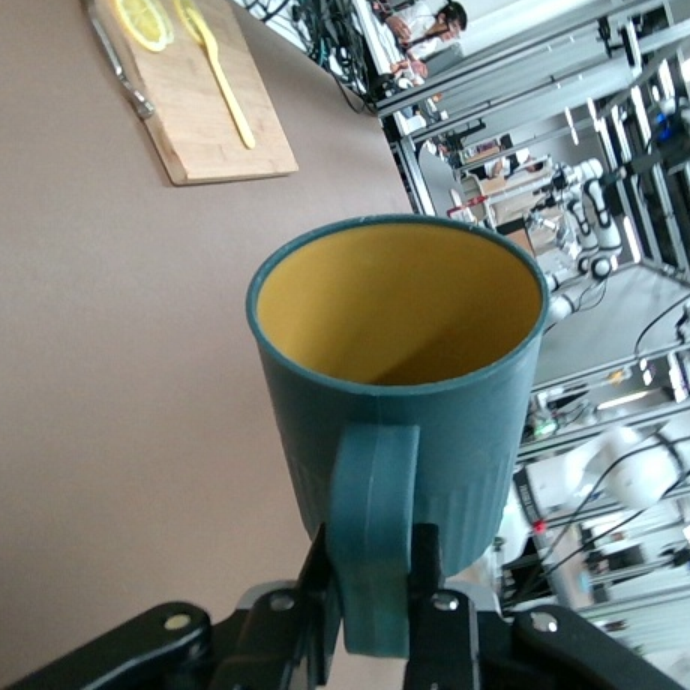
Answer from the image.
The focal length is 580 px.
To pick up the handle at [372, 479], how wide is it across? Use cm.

roughly 1.7 cm

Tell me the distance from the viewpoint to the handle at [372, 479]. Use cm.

roughly 11.9 cm

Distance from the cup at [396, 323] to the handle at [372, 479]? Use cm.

roughly 8.4 cm

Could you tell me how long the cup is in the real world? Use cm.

roughly 10.8 cm

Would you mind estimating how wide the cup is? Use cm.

roughly 6.6 cm

